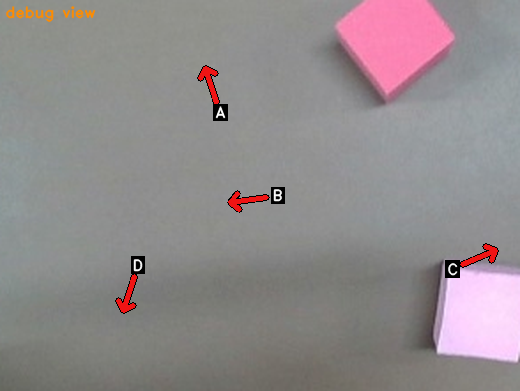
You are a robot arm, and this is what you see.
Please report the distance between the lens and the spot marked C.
0.514 metres
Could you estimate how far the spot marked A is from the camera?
0.555 metres
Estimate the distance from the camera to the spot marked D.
0.577 metres
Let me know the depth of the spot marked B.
0.555 metres
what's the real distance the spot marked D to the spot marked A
0.205 metres
